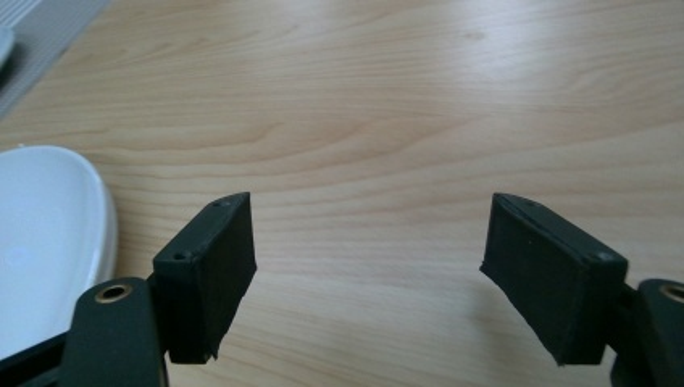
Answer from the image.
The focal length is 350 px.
Between the point at (617, 329) and the point at (244, 183), the nearer to the camera turns out to be the point at (617, 329).
Weighing the point at (555, 37) against the point at (87, 266) for camera distance, the nearer is the point at (87, 266).
From where the picture was taken, the point at (215, 20) is about 29.1 cm away.
Compared with the point at (479, 282), the point at (63, 299) is farther from the lens by 3.6 cm.
